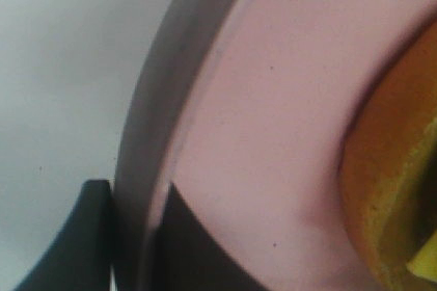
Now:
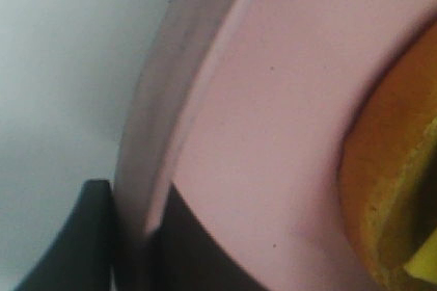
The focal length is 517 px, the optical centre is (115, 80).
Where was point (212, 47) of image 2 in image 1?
moved
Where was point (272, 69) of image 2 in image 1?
moved
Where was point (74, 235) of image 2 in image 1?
on the gripper
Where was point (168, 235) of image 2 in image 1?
on the gripper
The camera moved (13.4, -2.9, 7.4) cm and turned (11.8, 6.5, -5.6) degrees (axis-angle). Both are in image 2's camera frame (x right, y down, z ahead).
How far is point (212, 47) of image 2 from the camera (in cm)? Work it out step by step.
Same point in image 1: it moved, so can't triangulate
Depth: about 7.9 cm
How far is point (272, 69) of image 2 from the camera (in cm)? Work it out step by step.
Same point in image 1: it moved, so can't triangulate
Depth: about 12.6 cm
